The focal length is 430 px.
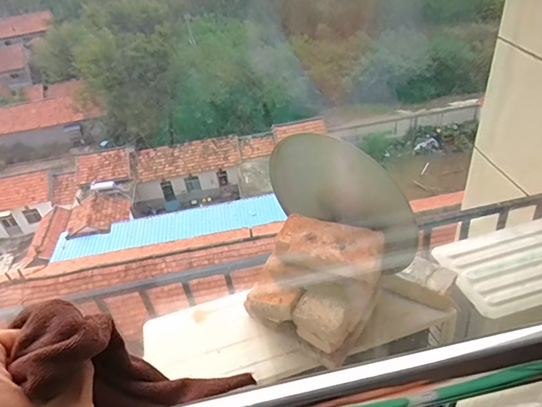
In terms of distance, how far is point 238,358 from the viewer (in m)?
1.095

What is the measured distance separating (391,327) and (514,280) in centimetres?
37.5

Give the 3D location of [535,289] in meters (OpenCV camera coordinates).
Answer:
(0.701, 0.228, 1.153)

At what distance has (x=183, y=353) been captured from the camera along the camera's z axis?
115.4 cm

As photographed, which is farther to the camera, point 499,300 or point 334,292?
point 499,300

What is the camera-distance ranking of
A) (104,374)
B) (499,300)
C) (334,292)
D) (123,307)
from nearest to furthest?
(104,374) < (334,292) < (499,300) < (123,307)

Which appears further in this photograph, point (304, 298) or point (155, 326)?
point (155, 326)

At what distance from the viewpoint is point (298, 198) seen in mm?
1158

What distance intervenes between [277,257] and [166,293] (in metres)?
1.272

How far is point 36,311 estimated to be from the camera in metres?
0.261

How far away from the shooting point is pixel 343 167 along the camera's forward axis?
3.247ft

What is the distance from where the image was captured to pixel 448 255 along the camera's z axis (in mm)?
1342

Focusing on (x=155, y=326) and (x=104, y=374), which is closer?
(x=104, y=374)

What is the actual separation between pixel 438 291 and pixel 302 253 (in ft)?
1.373

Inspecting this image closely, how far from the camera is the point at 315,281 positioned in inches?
39.36

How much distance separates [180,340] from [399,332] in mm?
591

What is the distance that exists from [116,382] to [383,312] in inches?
38.31

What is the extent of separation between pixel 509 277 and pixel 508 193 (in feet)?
4.227

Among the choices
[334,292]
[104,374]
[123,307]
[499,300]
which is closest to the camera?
[104,374]

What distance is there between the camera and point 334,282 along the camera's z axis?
0.982 meters

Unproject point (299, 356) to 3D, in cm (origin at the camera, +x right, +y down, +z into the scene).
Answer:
(6.9, 37.0, 105.0)

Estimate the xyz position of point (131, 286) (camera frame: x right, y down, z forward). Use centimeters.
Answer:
(-43.8, 26.1, 136.3)

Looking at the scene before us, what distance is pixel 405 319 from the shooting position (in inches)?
45.46
